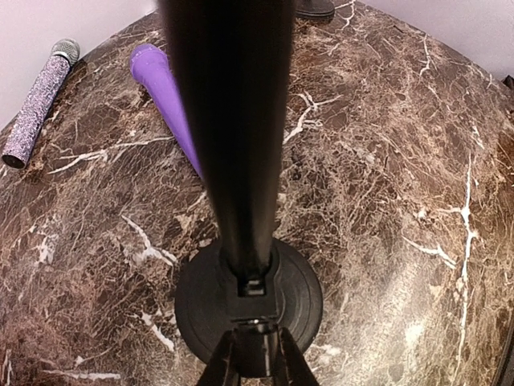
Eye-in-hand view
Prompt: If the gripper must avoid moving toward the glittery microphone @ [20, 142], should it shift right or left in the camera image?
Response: right

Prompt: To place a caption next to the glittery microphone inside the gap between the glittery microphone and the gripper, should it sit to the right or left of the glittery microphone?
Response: right

